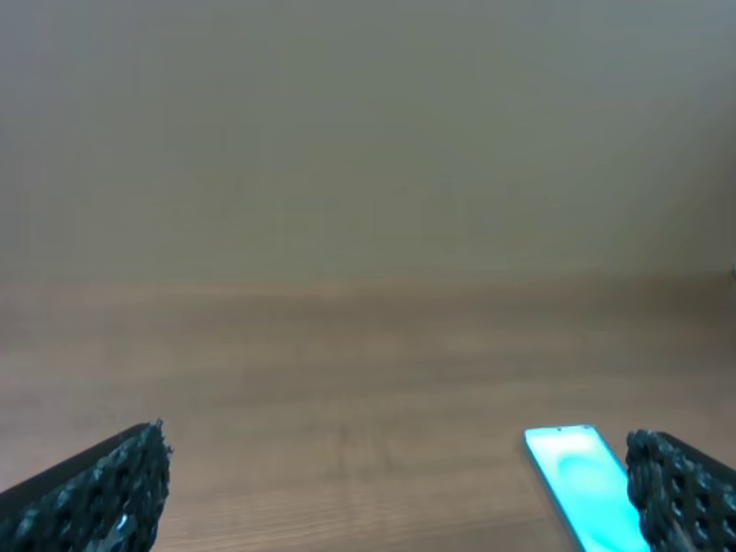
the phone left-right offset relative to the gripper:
Right by 5.4 inches.
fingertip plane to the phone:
8.6 inches.
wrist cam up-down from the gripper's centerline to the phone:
Down by 9.3 inches.
